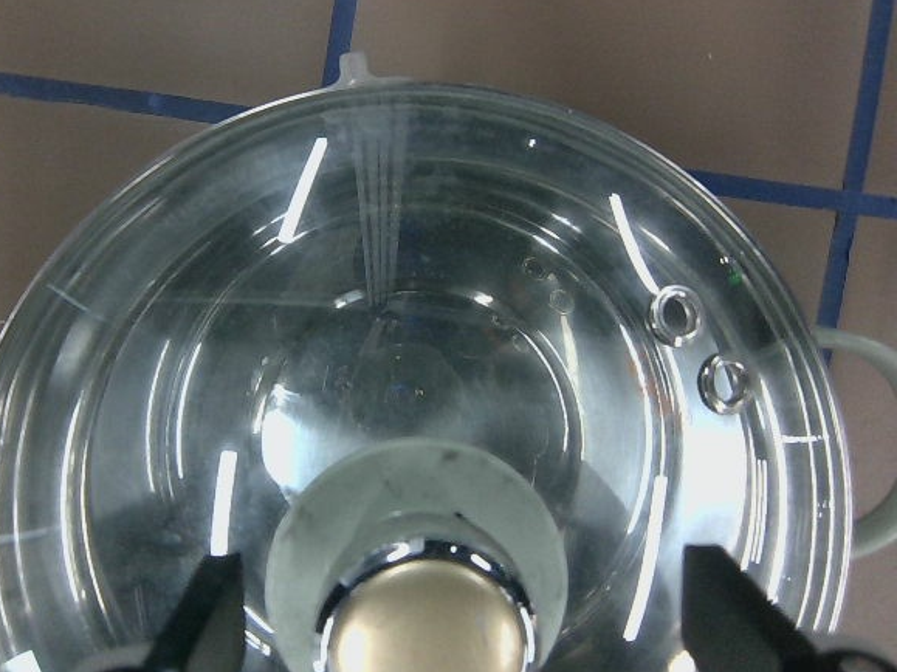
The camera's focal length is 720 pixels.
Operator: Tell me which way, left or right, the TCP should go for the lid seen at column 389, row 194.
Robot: left
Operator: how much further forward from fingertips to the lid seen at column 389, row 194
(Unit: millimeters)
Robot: 59 mm
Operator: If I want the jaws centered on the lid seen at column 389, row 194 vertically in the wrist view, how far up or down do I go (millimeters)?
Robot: 83 mm up
